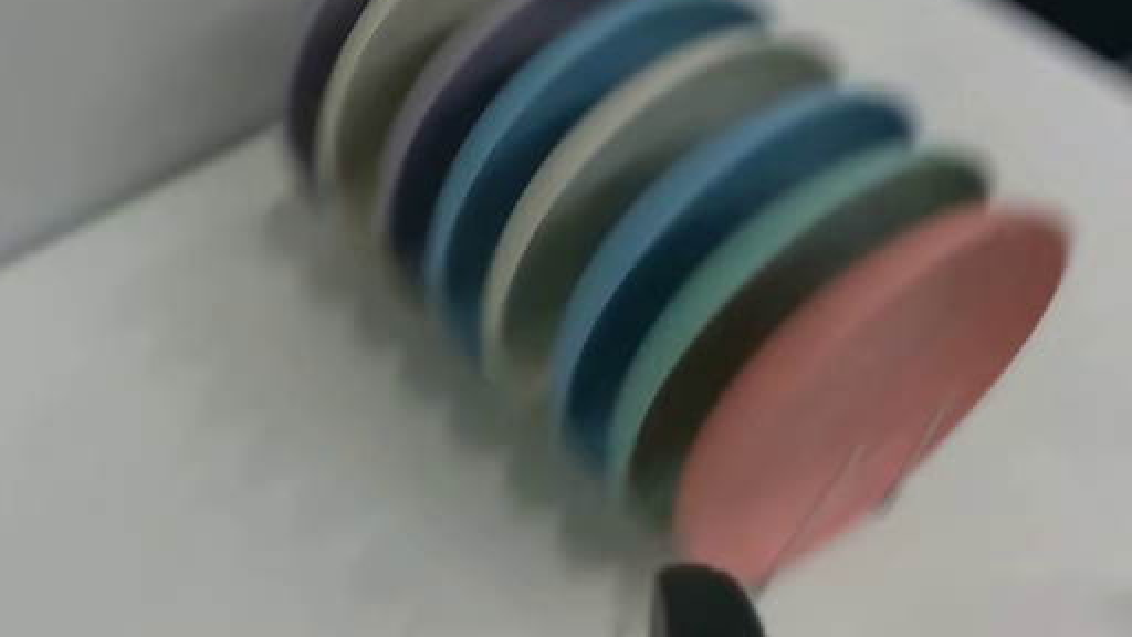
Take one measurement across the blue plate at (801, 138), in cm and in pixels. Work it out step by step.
Actual size ≈ 14.6 cm
Edges: (554, 398), (847, 91)
Size in pixels = √((847 - 554)² + (398 - 91)²) = 424 px
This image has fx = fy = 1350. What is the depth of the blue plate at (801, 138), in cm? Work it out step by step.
Depth = focal length · actual size / size in pixels = 1350 · 14.6 / 424 = 46.5 cm
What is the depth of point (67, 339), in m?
0.63
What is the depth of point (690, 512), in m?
0.48
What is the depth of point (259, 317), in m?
0.64
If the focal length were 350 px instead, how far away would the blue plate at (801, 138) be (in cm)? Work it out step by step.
Depth = focal length · actual size / size in pixels = 350 · 14.6 / 424 = 12.1 cm
